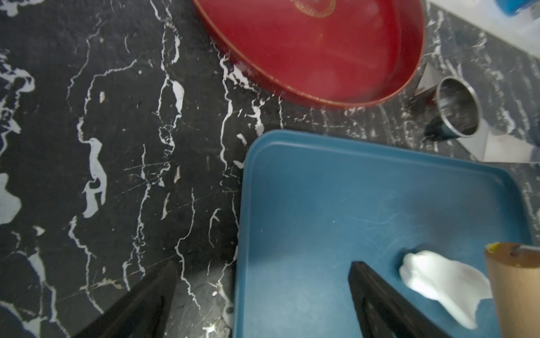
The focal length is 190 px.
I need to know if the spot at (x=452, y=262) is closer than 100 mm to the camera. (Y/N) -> N.
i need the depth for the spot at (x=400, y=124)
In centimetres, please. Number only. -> 23.3
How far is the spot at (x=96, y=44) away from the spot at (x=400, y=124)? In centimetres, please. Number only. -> 31.6
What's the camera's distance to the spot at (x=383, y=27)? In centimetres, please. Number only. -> 25.4
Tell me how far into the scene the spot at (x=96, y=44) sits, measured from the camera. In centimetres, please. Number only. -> 14.9
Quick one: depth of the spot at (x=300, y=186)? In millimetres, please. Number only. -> 175
